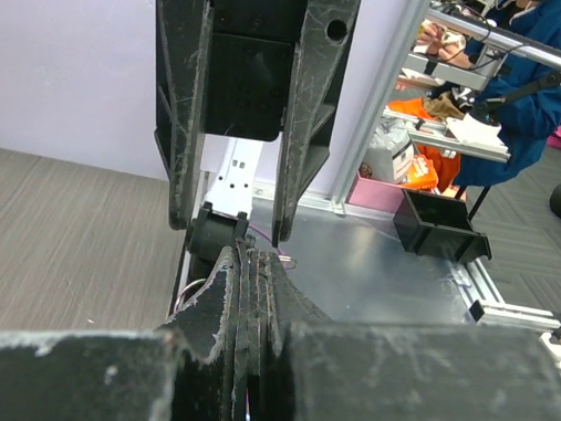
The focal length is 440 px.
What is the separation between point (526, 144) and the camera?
1435 millimetres

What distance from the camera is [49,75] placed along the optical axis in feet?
2.428

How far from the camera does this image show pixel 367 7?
71.1cm

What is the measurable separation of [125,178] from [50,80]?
216 millimetres

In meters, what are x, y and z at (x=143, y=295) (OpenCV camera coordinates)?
(-0.195, 0.121, 0.610)

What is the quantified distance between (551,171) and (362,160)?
3.587 metres

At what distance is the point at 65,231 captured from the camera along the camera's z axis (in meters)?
0.665

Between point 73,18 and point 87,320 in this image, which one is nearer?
point 87,320

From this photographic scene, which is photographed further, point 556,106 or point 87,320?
point 556,106

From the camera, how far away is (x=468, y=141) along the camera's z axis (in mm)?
1329

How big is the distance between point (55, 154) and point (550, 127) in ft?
4.495

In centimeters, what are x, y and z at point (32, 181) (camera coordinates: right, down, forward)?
(-43.2, -5.0, 73.4)

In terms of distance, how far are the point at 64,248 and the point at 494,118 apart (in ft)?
4.190

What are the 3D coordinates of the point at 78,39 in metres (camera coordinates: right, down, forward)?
(-0.341, -0.289, 0.709)

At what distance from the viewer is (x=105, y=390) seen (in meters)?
0.031

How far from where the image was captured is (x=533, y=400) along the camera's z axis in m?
0.033

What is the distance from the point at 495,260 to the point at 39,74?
2.381 metres

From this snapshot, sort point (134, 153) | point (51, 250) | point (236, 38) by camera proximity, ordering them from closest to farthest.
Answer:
1. point (236, 38)
2. point (51, 250)
3. point (134, 153)

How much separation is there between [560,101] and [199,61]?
1.434 metres

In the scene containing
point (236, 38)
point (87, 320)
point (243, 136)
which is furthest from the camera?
point (87, 320)

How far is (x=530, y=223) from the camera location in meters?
2.902

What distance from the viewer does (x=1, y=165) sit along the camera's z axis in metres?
0.745

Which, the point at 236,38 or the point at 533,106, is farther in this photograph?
the point at 533,106
